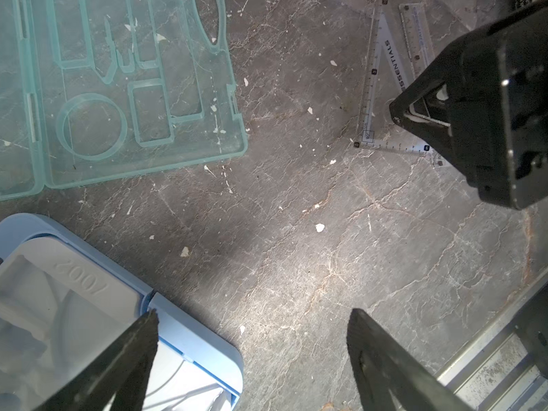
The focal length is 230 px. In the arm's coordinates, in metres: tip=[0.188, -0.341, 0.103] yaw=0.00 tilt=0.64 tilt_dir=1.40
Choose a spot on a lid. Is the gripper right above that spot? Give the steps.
Lid: pixel (74, 93)
Where the gripper would land: (238, 284)
Gap right in the image ≈ -0.133 m
Gap up in the image ≈ 0.142 m
Image right, in the arm's axes = (cos(yaw), sin(yaw)) = (cos(0.00), sin(0.00)) = (1.000, 0.000)
Image up, in the arm's axes = (-sin(yaw), cos(yaw)) = (0.000, 1.000)
Move = gap right × image right + gap up × image up = -0.133 × (1.000, 0.000) + 0.142 × (0.000, 1.000) = (-0.133, 0.142) m
New position = tip + move = (0.188, -0.341) + (-0.133, 0.142) = (0.055, -0.199) m
Length of the move = √((-0.133)² + 0.142²) = 0.195 m
Lined up (within 0.02 m)? 0.195 ≥ 0.02, so no
